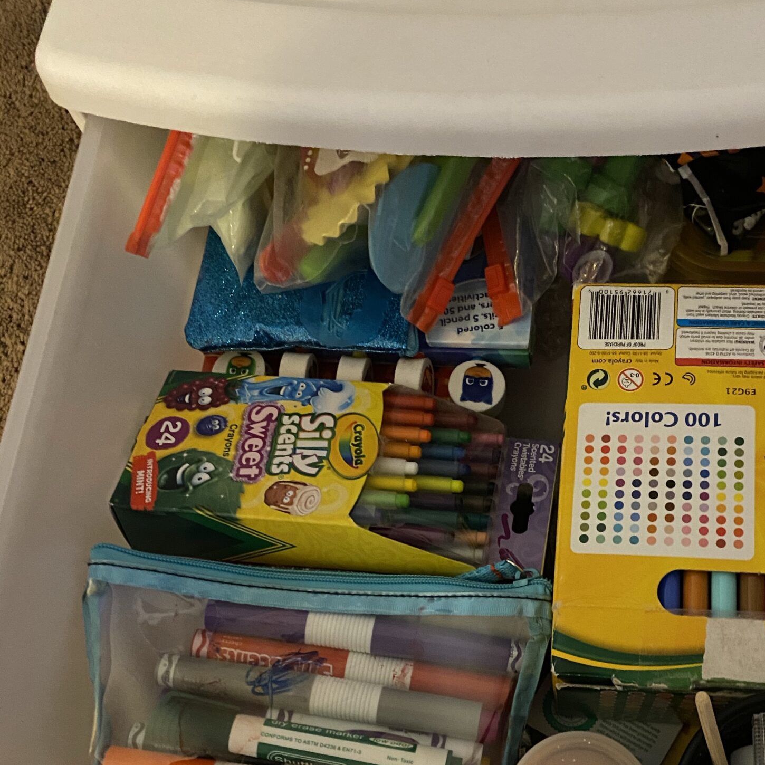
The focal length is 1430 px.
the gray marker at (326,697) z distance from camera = 562 millimetres
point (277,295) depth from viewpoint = 625 millimetres
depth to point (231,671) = 570 millimetres
